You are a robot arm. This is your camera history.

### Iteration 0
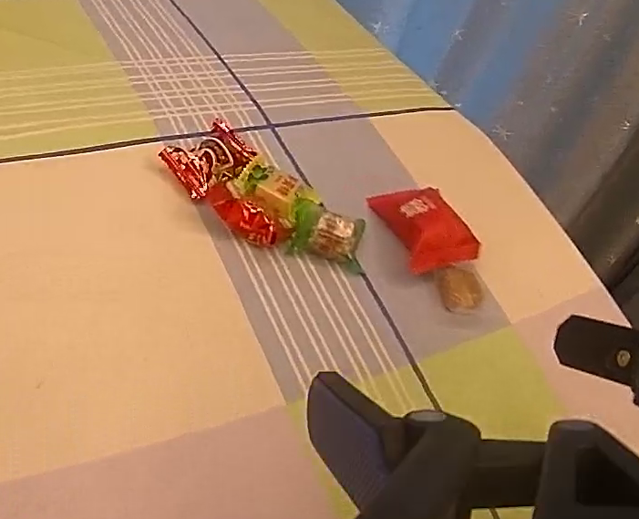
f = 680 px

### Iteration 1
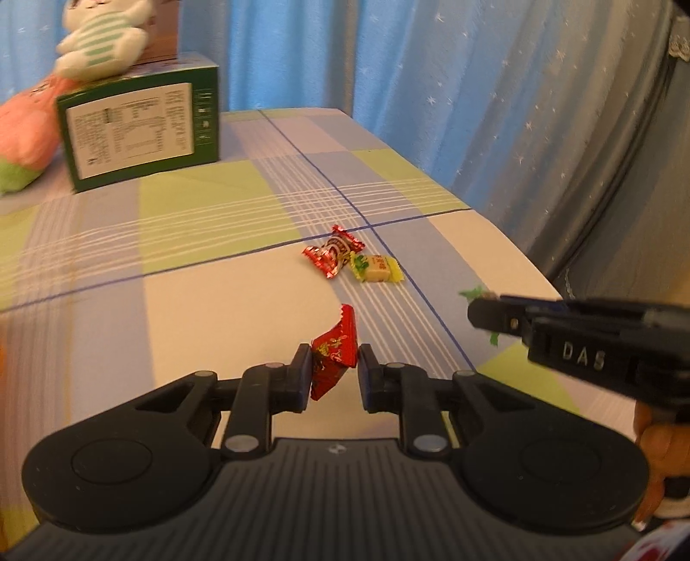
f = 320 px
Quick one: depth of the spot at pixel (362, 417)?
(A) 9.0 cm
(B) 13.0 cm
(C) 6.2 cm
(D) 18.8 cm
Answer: D
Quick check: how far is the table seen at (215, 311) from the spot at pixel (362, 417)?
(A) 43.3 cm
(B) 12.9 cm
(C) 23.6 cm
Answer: B
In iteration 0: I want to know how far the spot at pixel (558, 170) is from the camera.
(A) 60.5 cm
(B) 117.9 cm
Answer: B
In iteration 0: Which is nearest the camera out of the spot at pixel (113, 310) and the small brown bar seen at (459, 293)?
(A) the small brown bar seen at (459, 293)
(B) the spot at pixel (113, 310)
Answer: B
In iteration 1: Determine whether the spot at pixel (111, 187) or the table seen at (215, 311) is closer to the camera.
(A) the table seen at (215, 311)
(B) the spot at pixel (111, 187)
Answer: A
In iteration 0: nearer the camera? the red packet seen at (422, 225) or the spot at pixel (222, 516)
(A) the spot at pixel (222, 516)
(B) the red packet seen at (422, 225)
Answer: A
